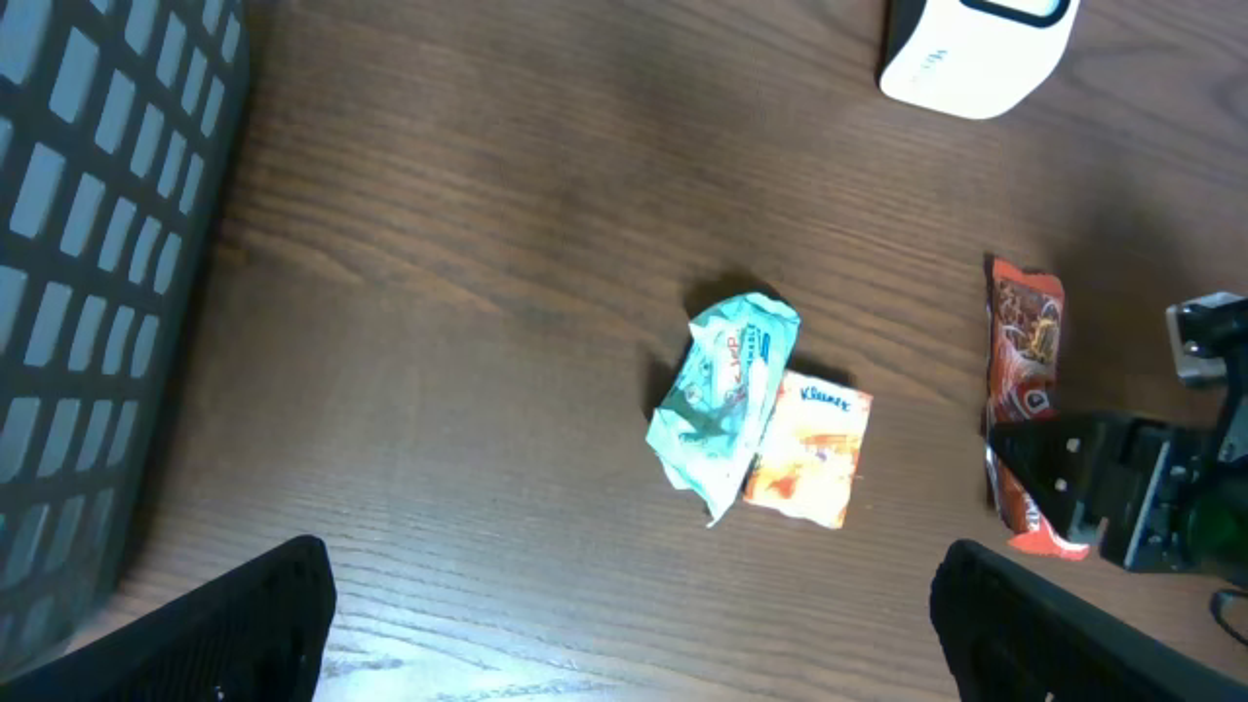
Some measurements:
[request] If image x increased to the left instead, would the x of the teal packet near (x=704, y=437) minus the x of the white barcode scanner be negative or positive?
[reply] Positive.
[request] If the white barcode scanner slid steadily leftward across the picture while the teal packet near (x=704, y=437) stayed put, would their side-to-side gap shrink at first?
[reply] Yes.
